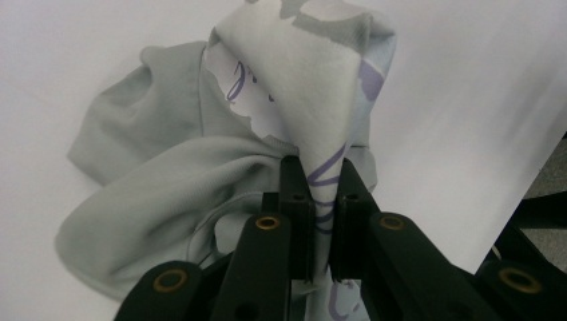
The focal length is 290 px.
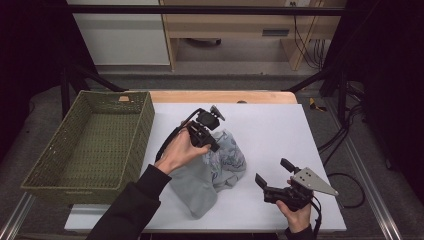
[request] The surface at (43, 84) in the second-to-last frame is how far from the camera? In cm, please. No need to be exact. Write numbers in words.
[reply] twenty-two centimetres
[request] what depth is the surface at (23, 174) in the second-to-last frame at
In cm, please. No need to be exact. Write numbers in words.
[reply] twenty-one centimetres
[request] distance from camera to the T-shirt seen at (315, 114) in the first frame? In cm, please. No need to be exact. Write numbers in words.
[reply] eight centimetres
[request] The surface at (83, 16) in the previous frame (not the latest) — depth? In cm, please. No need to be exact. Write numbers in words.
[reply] twenty-three centimetres
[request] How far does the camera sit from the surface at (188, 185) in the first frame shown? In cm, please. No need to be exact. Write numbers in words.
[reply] fifteen centimetres
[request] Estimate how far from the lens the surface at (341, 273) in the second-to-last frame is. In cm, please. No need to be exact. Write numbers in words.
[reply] eight centimetres
